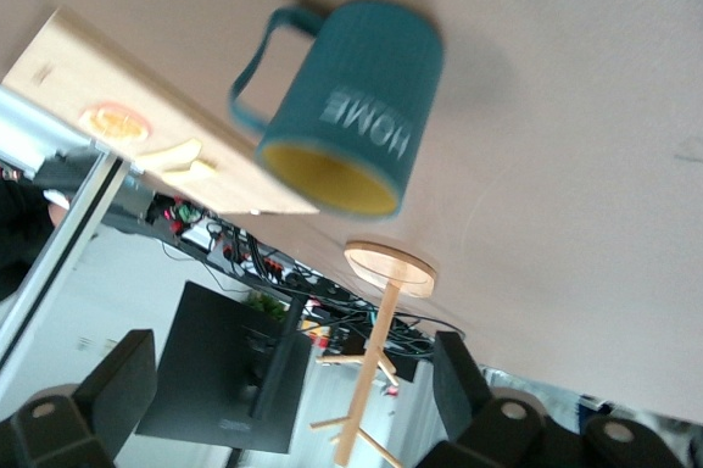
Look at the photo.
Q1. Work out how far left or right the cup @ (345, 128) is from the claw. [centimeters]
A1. right 2.0 centimeters

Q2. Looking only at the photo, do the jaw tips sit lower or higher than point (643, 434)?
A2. higher

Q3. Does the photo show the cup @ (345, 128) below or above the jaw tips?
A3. above

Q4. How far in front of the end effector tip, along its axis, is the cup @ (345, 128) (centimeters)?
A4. 5.6 centimeters

